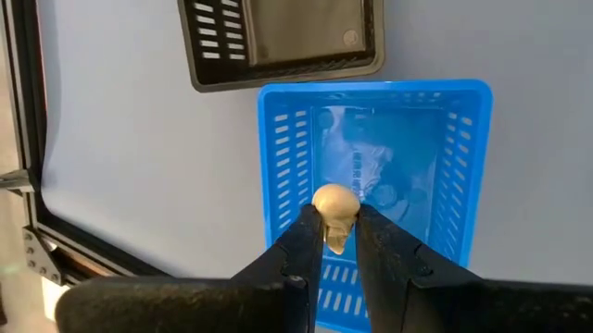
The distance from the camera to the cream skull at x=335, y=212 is 94 millimetres.
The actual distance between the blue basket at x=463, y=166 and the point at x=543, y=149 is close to 67 millimetres.
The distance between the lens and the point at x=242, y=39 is 211 millimetres.
